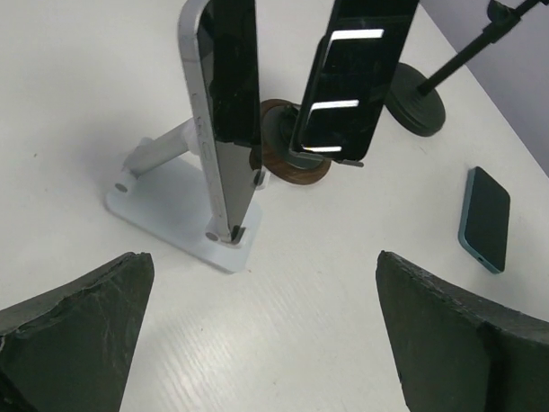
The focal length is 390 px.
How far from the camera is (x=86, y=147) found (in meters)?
0.273

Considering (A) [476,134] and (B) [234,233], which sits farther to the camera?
(A) [476,134]

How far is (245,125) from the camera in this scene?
0.693ft

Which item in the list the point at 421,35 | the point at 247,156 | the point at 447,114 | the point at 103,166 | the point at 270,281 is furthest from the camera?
the point at 421,35

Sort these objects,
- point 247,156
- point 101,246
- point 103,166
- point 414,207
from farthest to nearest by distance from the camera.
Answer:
1. point 414,207
2. point 103,166
3. point 101,246
4. point 247,156

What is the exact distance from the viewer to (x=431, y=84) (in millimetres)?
499

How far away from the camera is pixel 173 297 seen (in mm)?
260

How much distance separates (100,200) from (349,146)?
197 mm

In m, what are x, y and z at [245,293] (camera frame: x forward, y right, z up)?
(0.288, -0.021, -0.065)

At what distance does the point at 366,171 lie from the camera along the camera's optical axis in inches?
16.59

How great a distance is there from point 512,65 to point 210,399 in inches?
29.07

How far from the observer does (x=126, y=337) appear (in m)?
0.124

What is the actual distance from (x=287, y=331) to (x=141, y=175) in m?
0.157

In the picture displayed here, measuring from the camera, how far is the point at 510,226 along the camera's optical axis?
525mm

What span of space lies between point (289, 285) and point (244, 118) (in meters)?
0.153

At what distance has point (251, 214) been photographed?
0.319 m

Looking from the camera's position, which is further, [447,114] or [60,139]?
[447,114]

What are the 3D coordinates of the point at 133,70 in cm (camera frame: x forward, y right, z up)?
(32.3, -11.8, 11.3)

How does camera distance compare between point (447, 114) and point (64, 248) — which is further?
point (447, 114)

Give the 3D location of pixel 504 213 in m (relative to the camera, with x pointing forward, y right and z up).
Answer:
(0.513, 0.300, -0.010)

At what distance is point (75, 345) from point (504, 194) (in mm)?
571

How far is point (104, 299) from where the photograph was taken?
10.8 cm
